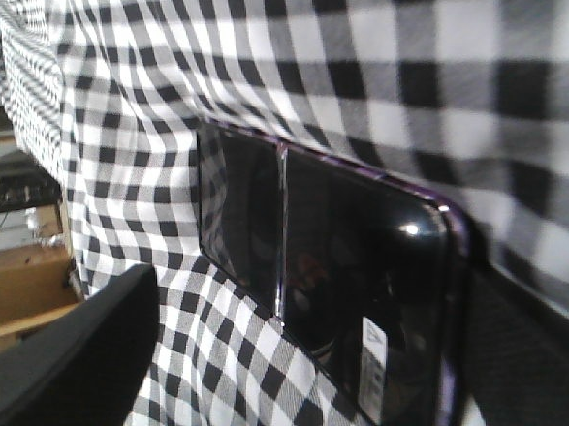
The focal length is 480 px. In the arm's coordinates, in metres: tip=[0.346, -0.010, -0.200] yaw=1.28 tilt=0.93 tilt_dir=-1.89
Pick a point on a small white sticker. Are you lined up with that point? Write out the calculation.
Small white sticker: at (372, 348)
Spot straight below the gripper: (372, 273)
Offset right in the picture ≈ 0.003 m
Offset up in the picture ≈ -0.023 m
Picture right, in the arm's axes = (cos(yaw), sin(yaw)) = (cos(1.28), sin(1.28)) = (0.287, 0.958)
Picture up, in the arm's axes = (-sin(yaw), cos(yaw)) = (-0.958, 0.287)
Move = offset right · picture right + offset up · picture up = 0.003 · (0.287, 0.958) + (-0.023) · (-0.958, 0.287) = (0.023, -0.004) m
New position = tip + move = (0.346, -0.010) + (0.023, -0.004) = (0.369, -0.014) m
Length of the move = √(0.023² + (-0.004)²) = 0.023 m
Lined up (within 0.02 m)? 0.023 ≥ 0.02, so no
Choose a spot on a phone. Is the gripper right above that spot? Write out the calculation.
Phone: at (357, 281)
Spot straight below the gripper: (372, 273)
Offset right in the picture ≈ -0.007 m
Offset up in the picture ≈ -0.006 m
Picture right, in the arm's axes = (cos(yaw), sin(yaw)) = (cos(1.28), sin(1.28)) = (0.287, 0.958)
Picture up, in the arm's axes = (-sin(yaw), cos(yaw)) = (-0.958, 0.287)
Move = offset right · picture right + offset up · picture up = -0.007 · (0.287, 0.958) + (-0.006) · (-0.958, 0.287) = (0.004, -0.008) m
New position = tip + move = (0.346, -0.010) + (0.004, -0.008) = (0.350, -0.018) m
Length of the move = √(0.004² + (-0.008)²) = 0.009 m
Lined up (within 0.02 m)? 0.009 < 0.02, so yes
